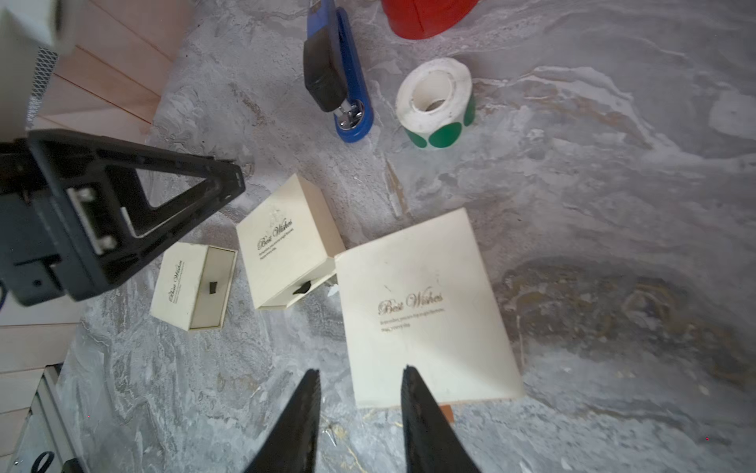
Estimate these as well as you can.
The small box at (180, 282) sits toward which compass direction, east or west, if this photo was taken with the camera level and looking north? West.
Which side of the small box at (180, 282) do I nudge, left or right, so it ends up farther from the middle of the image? Right.
